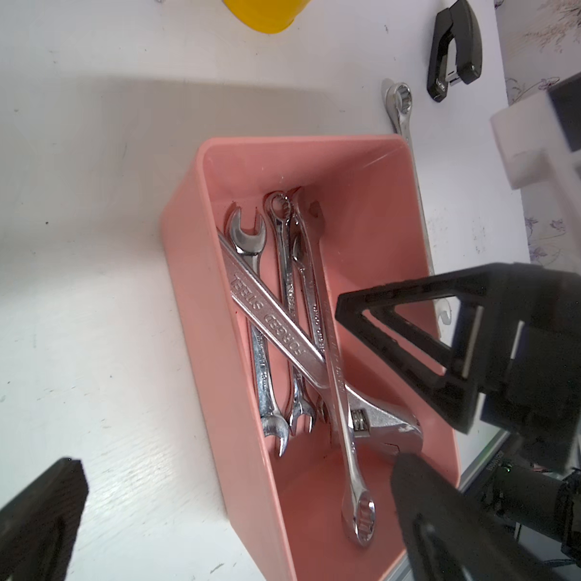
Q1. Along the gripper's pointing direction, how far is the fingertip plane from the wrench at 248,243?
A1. That'd be 16.3 centimeters.

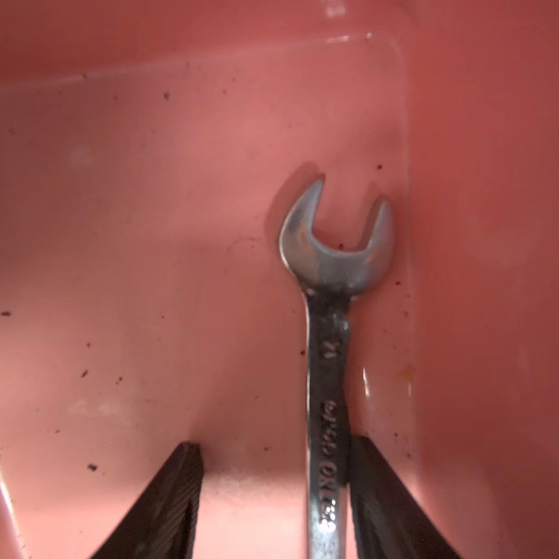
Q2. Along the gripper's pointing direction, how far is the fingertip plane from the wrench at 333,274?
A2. That'd be 0.6 centimeters.

